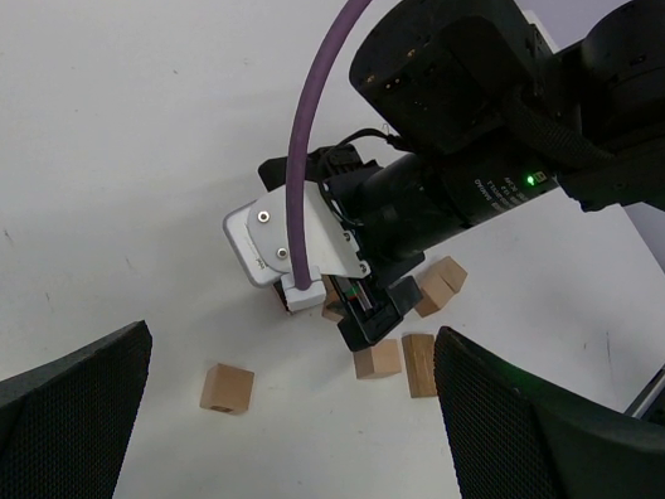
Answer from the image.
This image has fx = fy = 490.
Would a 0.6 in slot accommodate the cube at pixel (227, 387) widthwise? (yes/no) no
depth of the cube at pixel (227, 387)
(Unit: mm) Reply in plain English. The cube at pixel (227, 387) has a depth from the camera of 366 mm.
